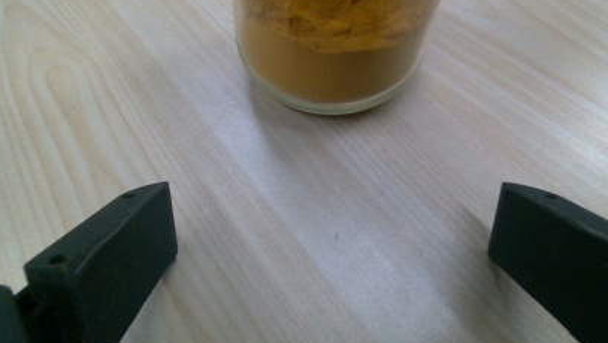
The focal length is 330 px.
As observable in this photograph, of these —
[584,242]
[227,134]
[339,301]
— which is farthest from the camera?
[227,134]

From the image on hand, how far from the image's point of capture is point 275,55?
87mm

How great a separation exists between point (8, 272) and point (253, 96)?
0.082 m

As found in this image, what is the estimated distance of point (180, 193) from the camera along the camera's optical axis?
3.65 inches

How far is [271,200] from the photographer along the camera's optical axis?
92mm

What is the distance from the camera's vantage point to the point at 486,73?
4.50 inches

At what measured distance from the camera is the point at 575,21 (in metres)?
0.128

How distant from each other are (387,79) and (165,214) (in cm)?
6.8

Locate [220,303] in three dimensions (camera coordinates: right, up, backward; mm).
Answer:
(-20, -32, -79)

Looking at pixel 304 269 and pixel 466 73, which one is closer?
pixel 304 269

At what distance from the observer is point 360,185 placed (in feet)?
0.308

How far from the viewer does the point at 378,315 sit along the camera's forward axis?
78 millimetres

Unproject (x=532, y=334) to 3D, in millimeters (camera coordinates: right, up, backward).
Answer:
(54, -39, -76)

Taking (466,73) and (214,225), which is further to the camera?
(466,73)

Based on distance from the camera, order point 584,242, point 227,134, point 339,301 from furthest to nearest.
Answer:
point 227,134
point 339,301
point 584,242

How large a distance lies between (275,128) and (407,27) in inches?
1.85

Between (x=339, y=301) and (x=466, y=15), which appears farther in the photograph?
(x=466, y=15)

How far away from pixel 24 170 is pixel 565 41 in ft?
0.626

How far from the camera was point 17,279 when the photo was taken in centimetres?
8.1

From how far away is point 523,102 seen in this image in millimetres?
109

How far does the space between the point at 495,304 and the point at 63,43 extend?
164mm

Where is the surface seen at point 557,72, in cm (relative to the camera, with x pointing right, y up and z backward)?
(9.0, 3.5, -11.5)

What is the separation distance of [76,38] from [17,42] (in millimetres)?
21
